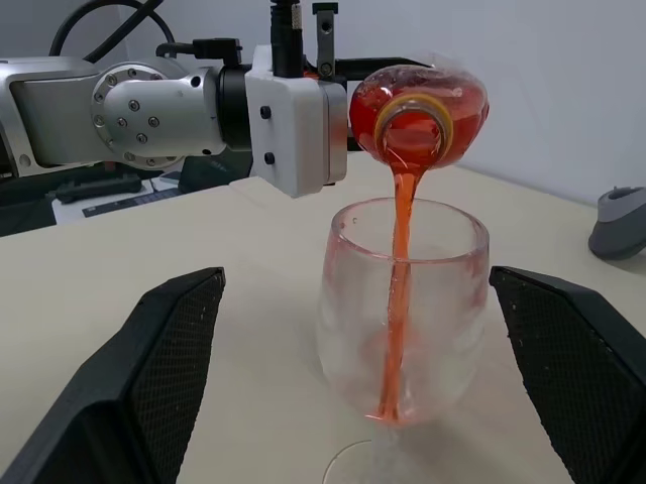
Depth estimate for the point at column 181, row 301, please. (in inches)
Roughly 2.9 inches from the viewpoint.
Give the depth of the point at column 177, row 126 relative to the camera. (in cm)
Somewhere near 21.3 centimetres.
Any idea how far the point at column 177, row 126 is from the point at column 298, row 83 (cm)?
Estimated: 8.2 centimetres.
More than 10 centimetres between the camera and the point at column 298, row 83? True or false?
true
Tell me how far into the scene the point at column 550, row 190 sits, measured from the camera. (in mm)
Maybe 643 millimetres.
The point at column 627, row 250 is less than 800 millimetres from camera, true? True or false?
true
